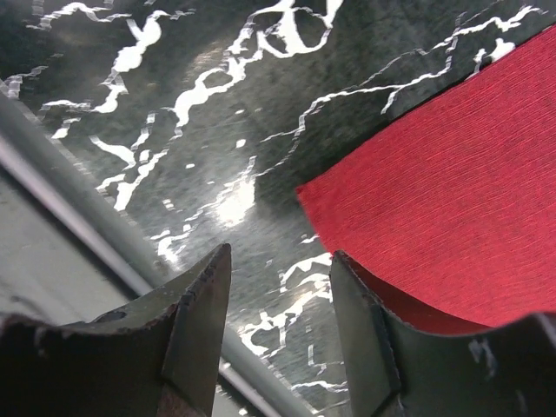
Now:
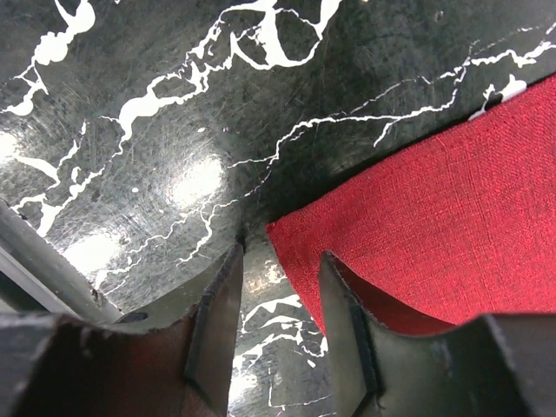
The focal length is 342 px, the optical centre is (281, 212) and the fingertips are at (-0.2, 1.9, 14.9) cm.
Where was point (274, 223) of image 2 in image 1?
[302, 187]
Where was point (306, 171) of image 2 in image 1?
[327, 139]
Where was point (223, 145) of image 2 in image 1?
[258, 122]
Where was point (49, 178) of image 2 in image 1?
[124, 161]
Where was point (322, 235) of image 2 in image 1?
[345, 196]
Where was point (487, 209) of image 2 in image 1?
[492, 162]
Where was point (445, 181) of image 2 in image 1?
[449, 138]
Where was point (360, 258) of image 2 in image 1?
[381, 215]
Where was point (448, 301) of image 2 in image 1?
[469, 254]
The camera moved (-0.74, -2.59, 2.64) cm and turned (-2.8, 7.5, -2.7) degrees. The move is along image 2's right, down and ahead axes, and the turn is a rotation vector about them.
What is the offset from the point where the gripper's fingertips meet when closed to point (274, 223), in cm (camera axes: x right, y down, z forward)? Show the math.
Same point in image 1: (302, 187)
Lens distortion: small
With the camera's turn undone = (302, 187) rotated by (2.8, -7.5, 2.7) degrees = (259, 170)
Parallax in y = 170 − 223 = -53 px
Pixels from centre = 170 − 212 = -42 px
Depth = (focal length × move down − pixels from centre × move ahead) ÷ parallax = (342 × (-2.59) − (-42) × 2.64) ÷ (-53) = (-885.78 − (-110.88)) ÷ (-53) = -774.9 ÷ (-53) = 14.6 cm
Right of the camera = (x − centre x) × depth ÷ focal length = (274 − 281) × 14.6 ÷ 342 = -0.3 cm
Down from the camera = (y − centre y) × depth ÷ focal length = (223 − 212) × 14.6 ÷ 342 = 0.5 cm
Offset = (right, down, depth) − fingertips = (-0.3, 0.5, 14.6) − (-0.2, 1.9, 14.9) = (-0.1, -1.4, -0.3) cm
Would closing now pinch that exact spot? maybe
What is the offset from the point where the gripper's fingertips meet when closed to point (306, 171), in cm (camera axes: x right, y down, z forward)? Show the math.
Same point in image 1: (327, 139)
Lens distortion: small
With the camera's turn undone = (327, 139) rotated by (2.8, -7.5, 2.7) degrees = (286, 123)
Parallax in y = 123 − 171 = -48 px
Pixels from centre = 123 − 212 = -89 px
Depth = (focal length × move down − pixels from centre × move ahead) ÷ parallax = (342 × (-2.59) − (-89) × 2.64) ÷ (-48) = (-885.78 − (-234.96)) ÷ (-48) = -650.82 ÷ (-48) = 13.6 cm
Right of the camera = (x − centre x) × depth ÷ focal length = (306 − 281) × 13.6 ÷ 342 = 1.0 cm
Down from the camera = (y − centre y) × depth ÷ focal length = (171 − 212) × 13.6 ÷ 342 = -1.6 cm
Offset = (right, down, depth) − fingertips = (1.0, -1.6, 13.6) − (-0.2, 1.9, 14.9) = (1.2, -3.5, -1.3) cm
Would closing now pinch that exact spot? no
